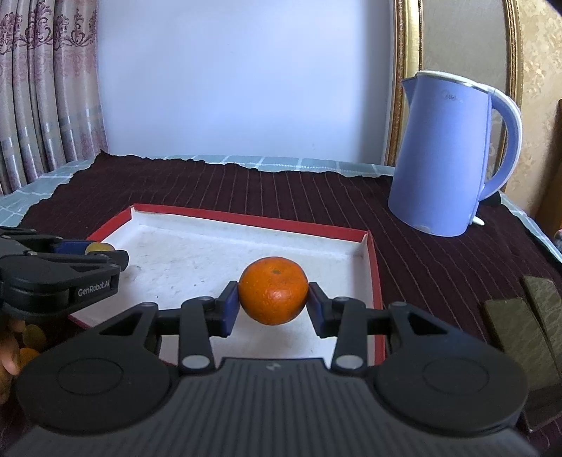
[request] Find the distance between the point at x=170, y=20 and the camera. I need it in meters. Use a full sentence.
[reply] Measured from the camera, the point at x=170, y=20 is 0.679 m away.
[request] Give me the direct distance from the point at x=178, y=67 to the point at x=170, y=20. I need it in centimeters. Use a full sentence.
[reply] The vector from the point at x=178, y=67 to the point at x=170, y=20 has a length of 20.0 cm.
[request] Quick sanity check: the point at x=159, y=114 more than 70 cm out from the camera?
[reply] yes
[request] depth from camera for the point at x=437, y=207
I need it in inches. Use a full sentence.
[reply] The range from the camera to the point at x=437, y=207 is 12.4 in.
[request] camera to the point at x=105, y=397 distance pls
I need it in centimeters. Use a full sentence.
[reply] The z-distance from the camera to the point at x=105, y=397 is 3.8 cm.
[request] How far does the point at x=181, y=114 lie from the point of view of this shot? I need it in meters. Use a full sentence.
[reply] The point at x=181, y=114 has a depth from the camera of 0.863 m.
